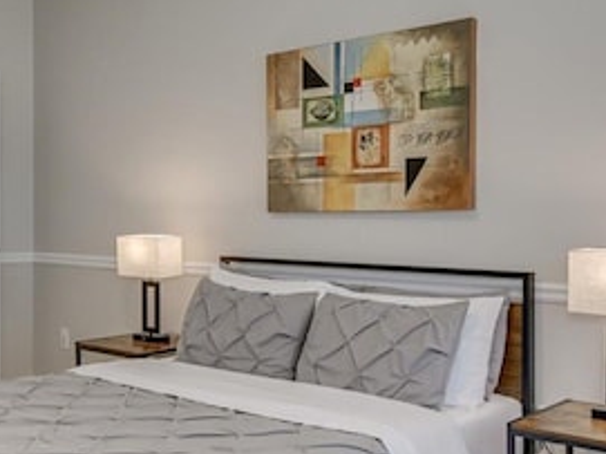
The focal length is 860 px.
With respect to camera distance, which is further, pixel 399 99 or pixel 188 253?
pixel 188 253

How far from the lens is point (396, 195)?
398cm

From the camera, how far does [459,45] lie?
12.4 ft

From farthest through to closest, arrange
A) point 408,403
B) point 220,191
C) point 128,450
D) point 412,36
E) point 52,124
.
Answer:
point 52,124
point 220,191
point 412,36
point 408,403
point 128,450

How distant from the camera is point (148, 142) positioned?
5.01 meters

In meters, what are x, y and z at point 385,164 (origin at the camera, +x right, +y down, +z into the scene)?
(0.36, -0.28, 4.00)

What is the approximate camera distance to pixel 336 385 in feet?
11.3

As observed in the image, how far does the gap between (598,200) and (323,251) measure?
50.4 inches

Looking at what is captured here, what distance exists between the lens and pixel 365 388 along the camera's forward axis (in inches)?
132

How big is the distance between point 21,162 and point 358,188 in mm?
2659

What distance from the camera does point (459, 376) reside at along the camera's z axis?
132 inches

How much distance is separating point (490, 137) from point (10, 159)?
10.7 feet

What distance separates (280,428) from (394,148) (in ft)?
5.19

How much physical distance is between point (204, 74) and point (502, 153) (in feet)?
5.80

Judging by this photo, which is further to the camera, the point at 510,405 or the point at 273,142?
the point at 273,142

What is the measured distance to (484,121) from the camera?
12.3 ft

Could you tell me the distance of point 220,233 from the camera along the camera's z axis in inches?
185

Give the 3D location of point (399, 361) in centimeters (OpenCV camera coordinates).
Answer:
(34, 49, 331)

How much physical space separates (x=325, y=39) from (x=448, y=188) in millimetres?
985

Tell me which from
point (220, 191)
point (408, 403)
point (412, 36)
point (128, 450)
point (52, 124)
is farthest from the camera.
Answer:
point (52, 124)

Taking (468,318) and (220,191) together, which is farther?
(220,191)

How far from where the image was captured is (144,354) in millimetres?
4337

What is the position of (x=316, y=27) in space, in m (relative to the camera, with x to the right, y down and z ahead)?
(0.06, -0.98, 4.26)
